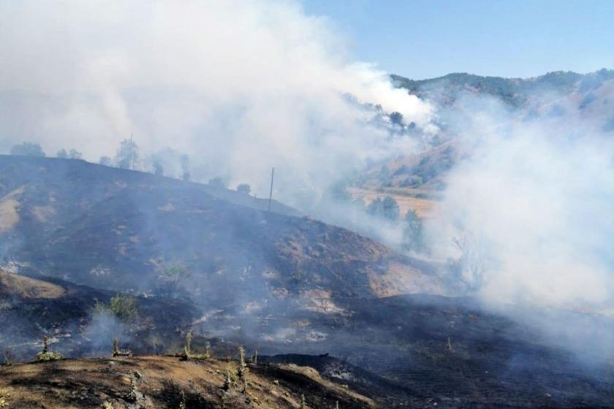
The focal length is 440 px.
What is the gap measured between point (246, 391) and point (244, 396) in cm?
61

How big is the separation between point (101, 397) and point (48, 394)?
145 cm

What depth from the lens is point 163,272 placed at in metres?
53.1

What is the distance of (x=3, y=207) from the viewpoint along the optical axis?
67500 mm

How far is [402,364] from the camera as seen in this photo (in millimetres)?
32219

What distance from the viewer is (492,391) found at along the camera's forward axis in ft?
90.3

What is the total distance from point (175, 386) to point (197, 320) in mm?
26279

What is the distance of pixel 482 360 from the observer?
3350 centimetres

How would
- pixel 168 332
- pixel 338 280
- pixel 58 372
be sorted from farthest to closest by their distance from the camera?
1. pixel 338 280
2. pixel 168 332
3. pixel 58 372

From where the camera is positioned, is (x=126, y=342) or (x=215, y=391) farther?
(x=126, y=342)

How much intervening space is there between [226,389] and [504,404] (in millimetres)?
17104

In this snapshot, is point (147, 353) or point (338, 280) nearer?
point (147, 353)

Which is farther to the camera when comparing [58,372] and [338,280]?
[338,280]

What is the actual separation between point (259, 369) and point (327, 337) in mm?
17637

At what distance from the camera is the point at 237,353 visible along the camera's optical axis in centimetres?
3322

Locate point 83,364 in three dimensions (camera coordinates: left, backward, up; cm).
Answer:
(789, -1561, -564)

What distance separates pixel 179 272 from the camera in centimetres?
4950

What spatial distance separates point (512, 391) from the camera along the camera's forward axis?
27.6m

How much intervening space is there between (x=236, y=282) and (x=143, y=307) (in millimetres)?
14371

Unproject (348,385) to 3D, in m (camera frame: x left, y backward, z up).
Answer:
(-2.42, -25.86, -10.59)

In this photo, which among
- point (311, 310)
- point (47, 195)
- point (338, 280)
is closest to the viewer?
point (311, 310)

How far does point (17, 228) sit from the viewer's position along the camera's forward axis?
63.6 m

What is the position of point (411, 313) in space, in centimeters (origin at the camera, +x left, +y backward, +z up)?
(-1097, -4650, -1151)
